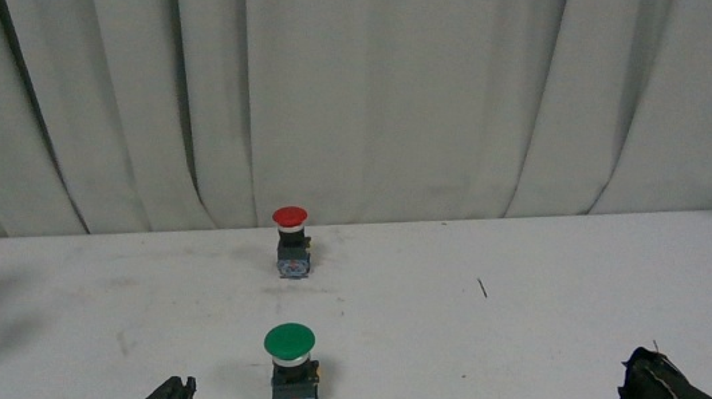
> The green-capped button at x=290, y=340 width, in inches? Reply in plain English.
The physical width of the green-capped button at x=290, y=340 comes out to 1.4 inches.
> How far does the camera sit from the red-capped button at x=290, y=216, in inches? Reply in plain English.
The red-capped button at x=290, y=216 sits 22.8 inches from the camera.
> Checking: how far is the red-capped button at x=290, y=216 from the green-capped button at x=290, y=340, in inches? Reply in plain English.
From the red-capped button at x=290, y=216 to the green-capped button at x=290, y=340 it is 8.4 inches.
